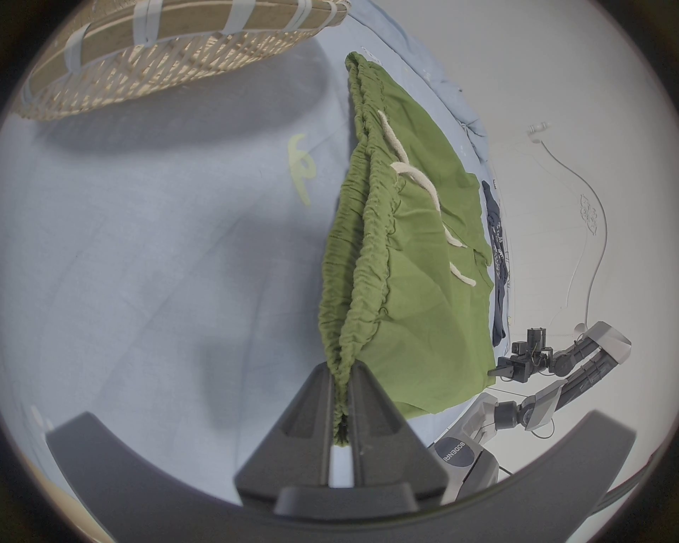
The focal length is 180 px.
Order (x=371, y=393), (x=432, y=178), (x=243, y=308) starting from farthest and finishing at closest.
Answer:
(x=432, y=178)
(x=243, y=308)
(x=371, y=393)

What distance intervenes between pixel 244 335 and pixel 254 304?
17 millimetres

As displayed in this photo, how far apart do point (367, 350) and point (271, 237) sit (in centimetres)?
8.6

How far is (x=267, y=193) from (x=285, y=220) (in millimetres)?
19

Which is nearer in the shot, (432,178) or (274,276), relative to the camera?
(274,276)

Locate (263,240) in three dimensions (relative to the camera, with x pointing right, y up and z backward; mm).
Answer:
(-42, 17, -96)

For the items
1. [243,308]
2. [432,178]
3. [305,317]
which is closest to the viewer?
[243,308]

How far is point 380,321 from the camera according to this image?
107mm

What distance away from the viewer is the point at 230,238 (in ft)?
0.280

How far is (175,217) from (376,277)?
11.0 cm

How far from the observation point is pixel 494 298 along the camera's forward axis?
1.468 feet

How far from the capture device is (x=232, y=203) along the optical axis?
8.7 cm

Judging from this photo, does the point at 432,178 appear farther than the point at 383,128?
Yes

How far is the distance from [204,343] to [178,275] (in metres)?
0.035

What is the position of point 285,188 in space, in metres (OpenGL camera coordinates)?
(-0.034, 0.052, -0.106)

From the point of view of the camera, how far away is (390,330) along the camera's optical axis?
0.358 ft

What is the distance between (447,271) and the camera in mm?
143

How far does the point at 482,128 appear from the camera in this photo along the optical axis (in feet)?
1.983

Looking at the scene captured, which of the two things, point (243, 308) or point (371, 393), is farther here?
point (243, 308)

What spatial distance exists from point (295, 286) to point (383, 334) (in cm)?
6.0

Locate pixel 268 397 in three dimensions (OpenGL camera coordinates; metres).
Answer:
(-0.041, -0.073, -0.089)

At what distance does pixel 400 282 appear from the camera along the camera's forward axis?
11.3cm

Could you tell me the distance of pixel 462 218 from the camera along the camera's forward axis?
210 millimetres
